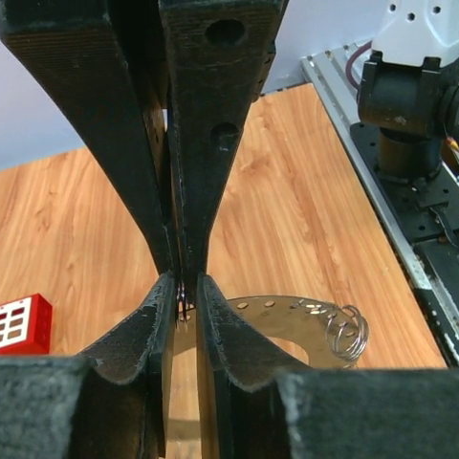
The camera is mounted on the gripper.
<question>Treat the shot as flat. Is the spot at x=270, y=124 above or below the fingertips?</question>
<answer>Above</answer>
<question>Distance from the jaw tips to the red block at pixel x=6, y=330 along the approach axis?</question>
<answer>Around 11.8 centimeters</answer>
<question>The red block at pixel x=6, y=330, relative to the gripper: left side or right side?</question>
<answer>Left</answer>
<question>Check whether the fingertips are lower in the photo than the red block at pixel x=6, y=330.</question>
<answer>No</answer>
